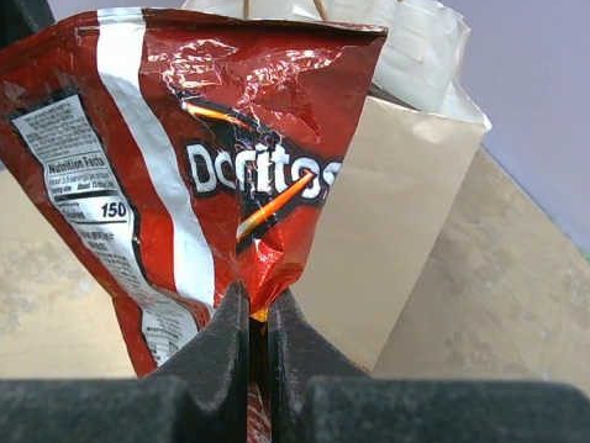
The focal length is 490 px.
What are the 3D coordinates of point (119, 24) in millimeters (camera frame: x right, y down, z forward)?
(-52, -58, 141)

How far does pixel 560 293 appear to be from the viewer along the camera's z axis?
57.3 centimetres

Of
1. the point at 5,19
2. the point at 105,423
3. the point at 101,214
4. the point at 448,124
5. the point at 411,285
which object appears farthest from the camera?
the point at 411,285

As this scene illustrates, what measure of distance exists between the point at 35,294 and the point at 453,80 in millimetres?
508

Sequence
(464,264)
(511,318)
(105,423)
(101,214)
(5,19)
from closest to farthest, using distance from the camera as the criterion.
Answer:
(105,423)
(101,214)
(5,19)
(511,318)
(464,264)

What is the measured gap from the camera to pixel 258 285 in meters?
0.123

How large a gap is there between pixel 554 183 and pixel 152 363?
565 millimetres

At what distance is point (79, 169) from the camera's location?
0.177m

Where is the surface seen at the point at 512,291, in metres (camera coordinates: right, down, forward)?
(0.251, 0.082, 0.572)

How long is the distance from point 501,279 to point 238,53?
529mm

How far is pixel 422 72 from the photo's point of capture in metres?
0.433

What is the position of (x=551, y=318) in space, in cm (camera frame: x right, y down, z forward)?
(28.6, 11.0, 55.5)

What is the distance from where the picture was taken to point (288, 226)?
125mm

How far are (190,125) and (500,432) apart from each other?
11.9 cm

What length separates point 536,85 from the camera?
59.4 centimetres

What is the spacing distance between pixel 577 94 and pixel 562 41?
59mm

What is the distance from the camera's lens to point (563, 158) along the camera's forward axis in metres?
0.598

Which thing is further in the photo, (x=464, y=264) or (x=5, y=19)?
(x=464, y=264)

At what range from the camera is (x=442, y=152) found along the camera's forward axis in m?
0.297

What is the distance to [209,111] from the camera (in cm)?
13.0

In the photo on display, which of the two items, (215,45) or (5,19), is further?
(5,19)

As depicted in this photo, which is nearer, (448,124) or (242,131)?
(242,131)

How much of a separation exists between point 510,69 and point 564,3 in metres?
0.103
